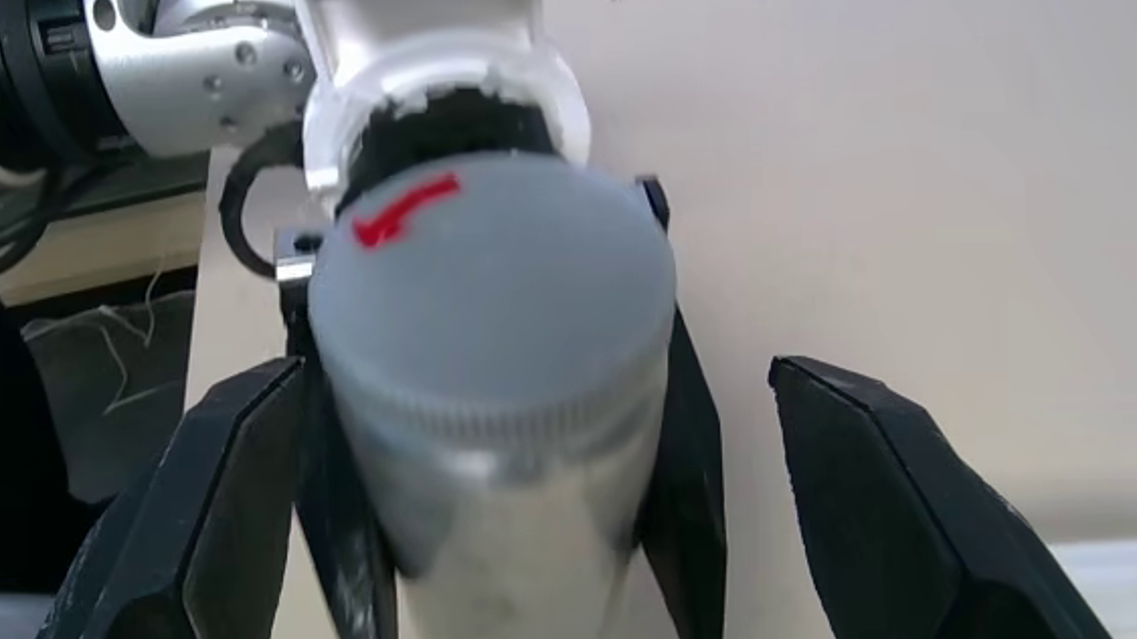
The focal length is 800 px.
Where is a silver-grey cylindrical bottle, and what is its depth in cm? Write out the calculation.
Pixel: (492, 290)
Endpoints: (360, 467), (667, 364)
Size in pixels = √((667 - 360)² + (467 - 364)²) = 324 px
Physical size ≈ 4.8 cm
Depth = focal length × physical size / size in pixels = 800 × 4.8 / 324 = 11.9 cm
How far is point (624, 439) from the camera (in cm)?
11.4
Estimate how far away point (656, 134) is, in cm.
40.0
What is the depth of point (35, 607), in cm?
41.3
